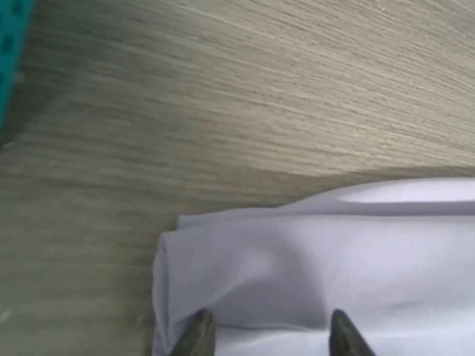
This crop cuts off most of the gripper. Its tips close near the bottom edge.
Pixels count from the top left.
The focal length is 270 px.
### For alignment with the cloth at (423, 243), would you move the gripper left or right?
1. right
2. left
1. right

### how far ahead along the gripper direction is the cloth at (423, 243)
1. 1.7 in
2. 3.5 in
1. 1.7 in

